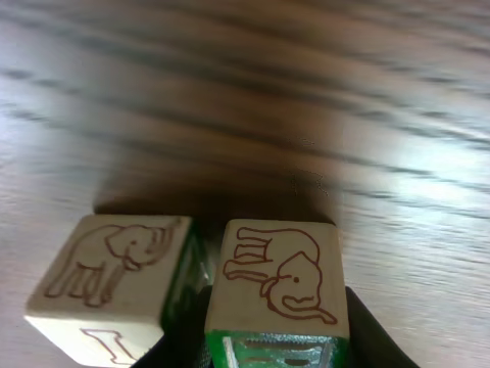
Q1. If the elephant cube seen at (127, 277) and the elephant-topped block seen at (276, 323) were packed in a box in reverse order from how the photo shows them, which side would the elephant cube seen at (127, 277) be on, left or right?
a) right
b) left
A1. a

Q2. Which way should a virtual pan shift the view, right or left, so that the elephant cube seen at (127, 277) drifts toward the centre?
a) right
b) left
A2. b

